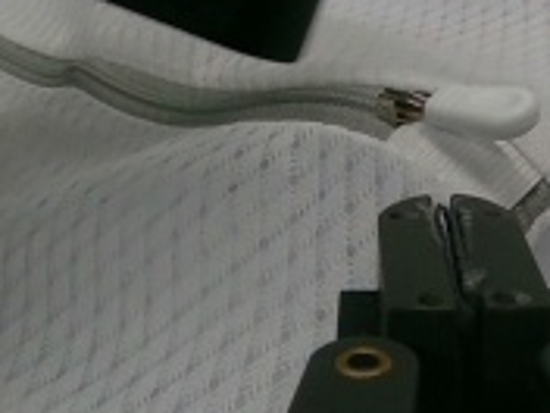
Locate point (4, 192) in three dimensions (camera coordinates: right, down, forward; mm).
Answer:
(-74, -4, 207)

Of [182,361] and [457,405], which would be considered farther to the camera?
[182,361]

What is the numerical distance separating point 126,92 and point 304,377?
6.39 inches

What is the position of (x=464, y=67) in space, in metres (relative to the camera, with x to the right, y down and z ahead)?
(0.053, -0.039, 0.184)

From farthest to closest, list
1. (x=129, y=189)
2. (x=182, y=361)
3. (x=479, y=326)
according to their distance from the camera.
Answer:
1. (x=129, y=189)
2. (x=182, y=361)
3. (x=479, y=326)

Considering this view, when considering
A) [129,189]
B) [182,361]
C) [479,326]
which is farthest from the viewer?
[129,189]

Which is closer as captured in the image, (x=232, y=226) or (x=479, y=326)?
(x=479, y=326)

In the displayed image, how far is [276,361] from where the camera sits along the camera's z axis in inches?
5.01

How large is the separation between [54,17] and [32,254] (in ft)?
0.379

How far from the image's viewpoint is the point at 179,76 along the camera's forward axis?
21.2 cm

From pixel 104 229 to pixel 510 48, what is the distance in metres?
0.117

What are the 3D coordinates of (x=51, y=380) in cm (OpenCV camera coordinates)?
(-4.6, 3.7, 15.2)

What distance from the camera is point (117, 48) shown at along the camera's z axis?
8.99 inches

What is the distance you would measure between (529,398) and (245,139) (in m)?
0.095

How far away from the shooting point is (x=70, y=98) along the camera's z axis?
0.756 feet

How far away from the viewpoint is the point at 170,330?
0.475 feet

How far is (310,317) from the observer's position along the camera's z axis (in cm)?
12.8

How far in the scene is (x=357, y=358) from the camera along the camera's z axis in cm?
7.3

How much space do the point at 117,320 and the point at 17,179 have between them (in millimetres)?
79

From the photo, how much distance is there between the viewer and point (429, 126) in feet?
0.530

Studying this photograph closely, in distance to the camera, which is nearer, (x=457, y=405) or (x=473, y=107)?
(x=457, y=405)

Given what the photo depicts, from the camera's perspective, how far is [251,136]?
0.153 m

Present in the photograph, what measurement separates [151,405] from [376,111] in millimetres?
88
